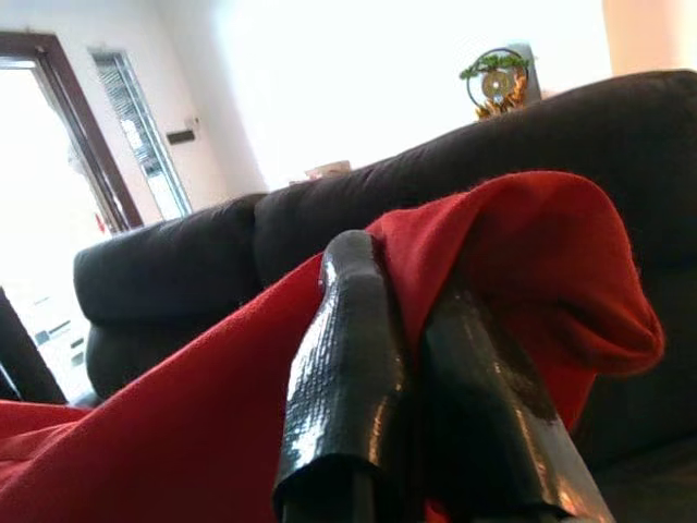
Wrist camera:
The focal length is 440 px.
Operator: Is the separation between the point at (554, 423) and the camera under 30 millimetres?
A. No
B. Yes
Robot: A
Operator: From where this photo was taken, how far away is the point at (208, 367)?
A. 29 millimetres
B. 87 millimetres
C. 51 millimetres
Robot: B
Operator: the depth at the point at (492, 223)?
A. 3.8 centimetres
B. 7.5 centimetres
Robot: B
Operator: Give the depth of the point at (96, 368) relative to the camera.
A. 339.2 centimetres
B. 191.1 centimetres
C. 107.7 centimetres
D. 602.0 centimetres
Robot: C
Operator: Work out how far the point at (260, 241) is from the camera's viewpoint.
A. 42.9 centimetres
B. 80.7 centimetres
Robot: B
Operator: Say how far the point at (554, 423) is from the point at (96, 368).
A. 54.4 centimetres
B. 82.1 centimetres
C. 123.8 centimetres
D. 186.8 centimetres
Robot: C
